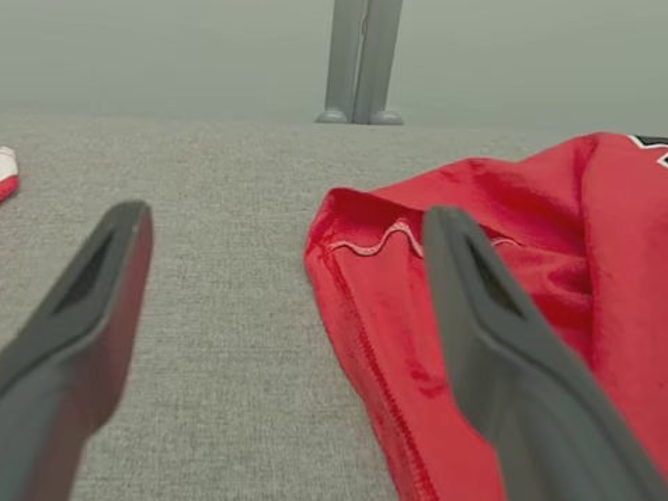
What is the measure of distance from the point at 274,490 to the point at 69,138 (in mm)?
277

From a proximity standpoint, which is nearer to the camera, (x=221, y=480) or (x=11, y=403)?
(x=11, y=403)

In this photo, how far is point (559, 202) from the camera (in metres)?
0.329

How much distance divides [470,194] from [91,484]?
0.226 m

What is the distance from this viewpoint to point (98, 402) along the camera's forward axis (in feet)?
0.263

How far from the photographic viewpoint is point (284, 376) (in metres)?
0.260

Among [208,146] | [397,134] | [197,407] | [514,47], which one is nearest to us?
[197,407]

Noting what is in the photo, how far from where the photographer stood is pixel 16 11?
26.53 inches

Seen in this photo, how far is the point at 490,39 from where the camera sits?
2.557 feet

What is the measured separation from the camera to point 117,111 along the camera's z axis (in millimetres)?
756

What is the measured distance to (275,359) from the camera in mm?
267

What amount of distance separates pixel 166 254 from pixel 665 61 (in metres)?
0.733

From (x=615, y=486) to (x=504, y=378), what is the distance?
0.016 metres

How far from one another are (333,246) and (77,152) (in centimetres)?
18.0

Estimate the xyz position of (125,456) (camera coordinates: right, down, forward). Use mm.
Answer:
(-69, 68, 227)

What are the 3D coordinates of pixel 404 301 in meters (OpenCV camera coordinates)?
(0.029, 0.020, 0.291)

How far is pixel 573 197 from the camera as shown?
0.330 metres

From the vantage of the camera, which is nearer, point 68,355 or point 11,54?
point 68,355

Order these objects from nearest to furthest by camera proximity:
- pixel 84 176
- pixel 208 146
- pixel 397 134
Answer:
1. pixel 84 176
2. pixel 208 146
3. pixel 397 134

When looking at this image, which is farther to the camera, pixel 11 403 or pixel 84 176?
pixel 84 176

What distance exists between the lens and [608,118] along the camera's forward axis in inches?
33.43

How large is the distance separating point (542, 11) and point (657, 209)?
536 millimetres

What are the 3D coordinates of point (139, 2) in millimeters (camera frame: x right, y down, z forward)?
(-205, -264, 691)
